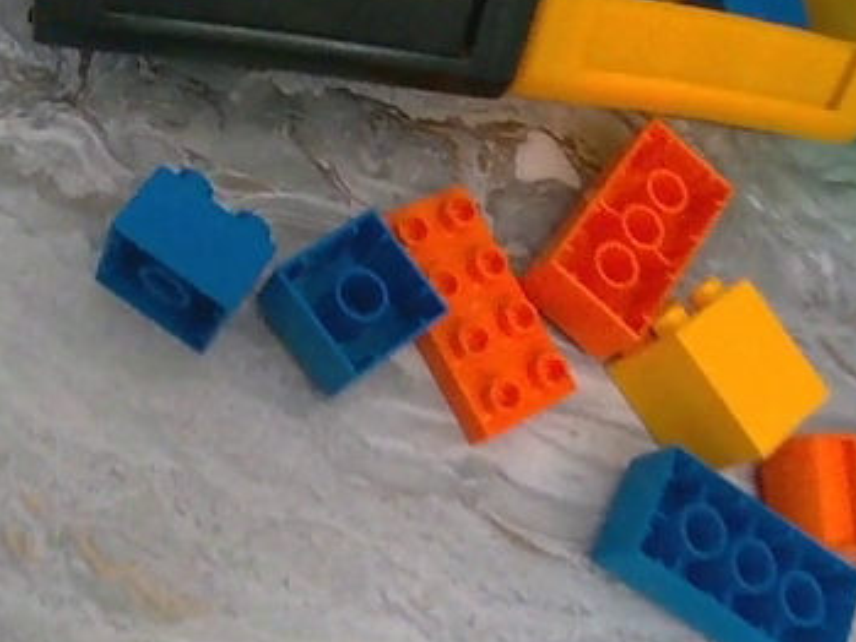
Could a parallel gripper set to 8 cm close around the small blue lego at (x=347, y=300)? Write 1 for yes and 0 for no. 1
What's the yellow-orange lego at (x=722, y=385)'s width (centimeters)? 4.3 cm.
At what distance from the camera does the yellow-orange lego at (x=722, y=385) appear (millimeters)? 241 mm.
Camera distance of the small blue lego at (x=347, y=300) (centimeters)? 23.5 cm.
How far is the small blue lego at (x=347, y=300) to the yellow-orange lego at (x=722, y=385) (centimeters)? 9.7 cm.
